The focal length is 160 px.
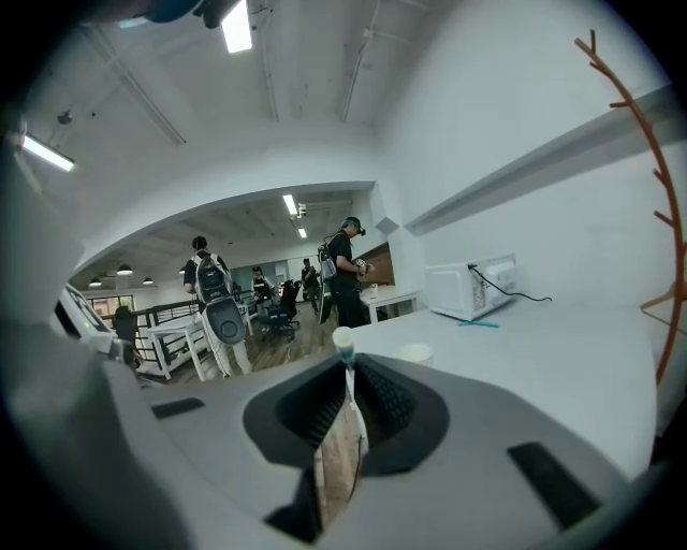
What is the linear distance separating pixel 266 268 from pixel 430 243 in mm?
4424

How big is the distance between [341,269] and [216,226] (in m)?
4.960

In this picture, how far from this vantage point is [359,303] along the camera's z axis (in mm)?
1698

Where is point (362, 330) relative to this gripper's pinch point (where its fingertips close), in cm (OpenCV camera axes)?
(8.3, 22.8, 68.2)

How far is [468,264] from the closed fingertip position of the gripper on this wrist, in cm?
67.3

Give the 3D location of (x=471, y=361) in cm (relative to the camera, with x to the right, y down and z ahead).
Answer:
(34.3, 24.0, 35.0)

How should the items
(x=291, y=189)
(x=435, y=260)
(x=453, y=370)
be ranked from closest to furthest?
(x=453, y=370), (x=435, y=260), (x=291, y=189)

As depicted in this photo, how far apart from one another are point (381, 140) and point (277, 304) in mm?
3300

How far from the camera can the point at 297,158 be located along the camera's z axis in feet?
5.532

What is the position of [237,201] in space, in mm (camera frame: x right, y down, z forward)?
(-1335, -893, 1665)

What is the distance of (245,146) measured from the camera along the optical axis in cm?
156.6

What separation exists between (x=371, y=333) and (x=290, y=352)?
200.4 centimetres

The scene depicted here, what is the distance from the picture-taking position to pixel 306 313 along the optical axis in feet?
15.902

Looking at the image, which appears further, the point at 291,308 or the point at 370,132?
the point at 291,308

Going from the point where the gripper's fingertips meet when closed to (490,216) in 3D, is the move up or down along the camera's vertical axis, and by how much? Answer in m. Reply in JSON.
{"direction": "up", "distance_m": 0.452}

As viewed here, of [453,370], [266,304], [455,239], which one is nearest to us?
[453,370]

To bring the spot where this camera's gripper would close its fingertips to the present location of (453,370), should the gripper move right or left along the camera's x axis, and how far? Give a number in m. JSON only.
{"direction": "right", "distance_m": 0.284}

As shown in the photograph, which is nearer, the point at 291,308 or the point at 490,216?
the point at 490,216

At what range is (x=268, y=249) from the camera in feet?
15.205

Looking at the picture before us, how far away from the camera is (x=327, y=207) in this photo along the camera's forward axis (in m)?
3.985

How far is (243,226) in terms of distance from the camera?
14.741 feet

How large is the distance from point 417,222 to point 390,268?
1208mm

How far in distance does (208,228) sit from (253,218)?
5.060 feet

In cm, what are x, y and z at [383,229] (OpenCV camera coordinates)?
(48.8, -60.1, 208.6)

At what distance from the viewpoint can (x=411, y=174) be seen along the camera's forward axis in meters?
1.415

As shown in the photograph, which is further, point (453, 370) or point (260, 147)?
point (260, 147)

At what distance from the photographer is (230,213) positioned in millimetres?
3817
